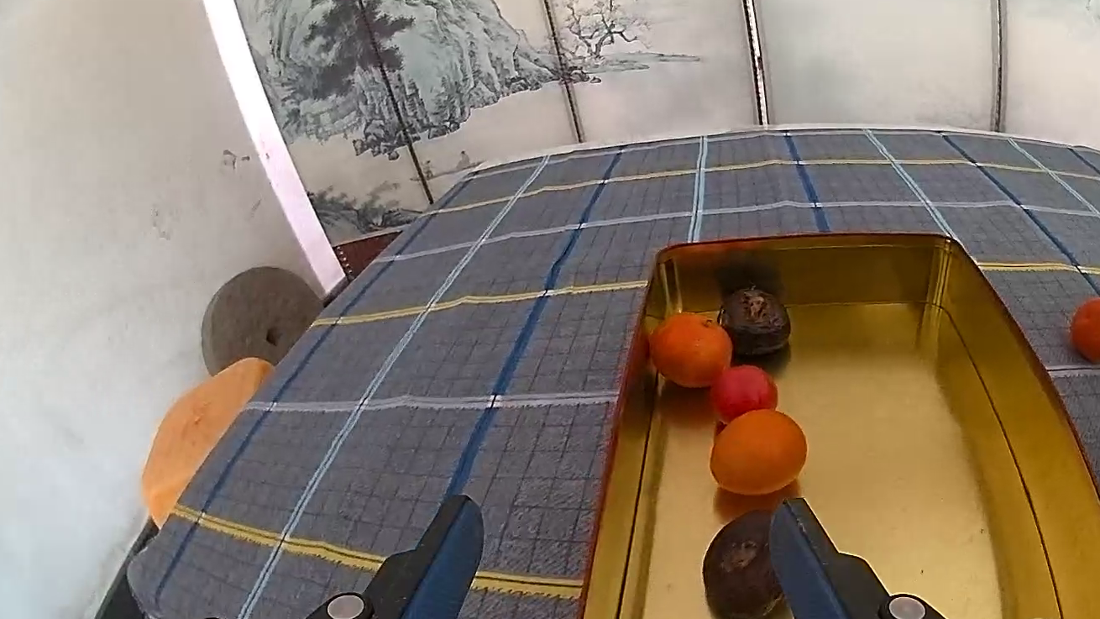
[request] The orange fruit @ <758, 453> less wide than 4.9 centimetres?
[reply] Yes.
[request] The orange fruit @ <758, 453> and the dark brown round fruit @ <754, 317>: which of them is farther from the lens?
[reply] Comparing the orange fruit @ <758, 453> with the dark brown round fruit @ <754, 317>, the object at greater depth is the dark brown round fruit.
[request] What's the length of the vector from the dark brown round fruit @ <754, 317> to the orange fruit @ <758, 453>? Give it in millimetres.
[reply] As the crow flies, the dark brown round fruit @ <754, 317> to the orange fruit @ <758, 453> is 92 millimetres.
